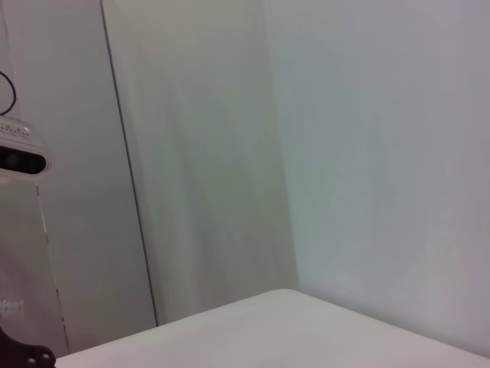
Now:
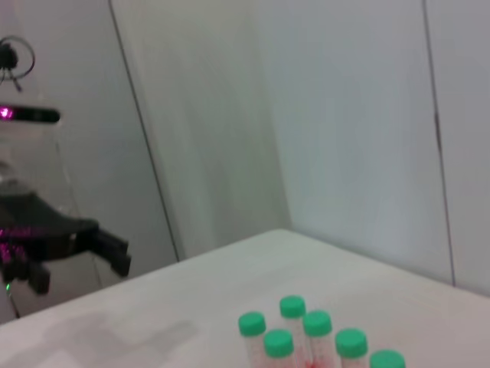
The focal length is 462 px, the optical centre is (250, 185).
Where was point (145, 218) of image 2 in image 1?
[126, 272]
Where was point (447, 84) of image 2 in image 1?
out of view
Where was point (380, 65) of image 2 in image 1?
[438, 74]
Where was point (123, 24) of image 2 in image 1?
[118, 62]
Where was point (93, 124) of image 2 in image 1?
[76, 165]
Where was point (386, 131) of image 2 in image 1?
[443, 158]
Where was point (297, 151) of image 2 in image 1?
[316, 188]
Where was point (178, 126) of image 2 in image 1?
[169, 169]
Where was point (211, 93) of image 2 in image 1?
[210, 132]
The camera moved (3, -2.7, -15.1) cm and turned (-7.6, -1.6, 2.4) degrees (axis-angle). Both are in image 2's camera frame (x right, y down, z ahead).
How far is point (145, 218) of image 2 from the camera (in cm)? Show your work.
Match in image 1: (126, 272)
Lens distortion: small
Corrected for the turn = (126, 272) rotated by (7.6, 1.6, -2.4) degrees = (144, 214)
Disparity in y = 214 − 218 = -4 px, too small to triangulate
Depth by eye ≈ 183.7 cm
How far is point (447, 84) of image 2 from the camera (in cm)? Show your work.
Match in image 1: out of view, so can't triangulate
Depth by eye ≈ 52.5 cm
